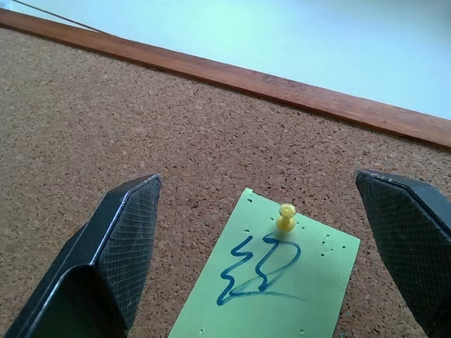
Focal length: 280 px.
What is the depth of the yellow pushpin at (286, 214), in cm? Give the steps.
True span ≈ 1.3 cm
Edge pixels: (286, 203), (286, 232)
Span in pixels = 232 - 203 = 29 px
Depth = focal length · true span / span in pixels = 280 · 1.3 / 29 = 12.6 cm
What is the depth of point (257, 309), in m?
0.105
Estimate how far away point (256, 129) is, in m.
0.152
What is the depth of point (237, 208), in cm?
12.8
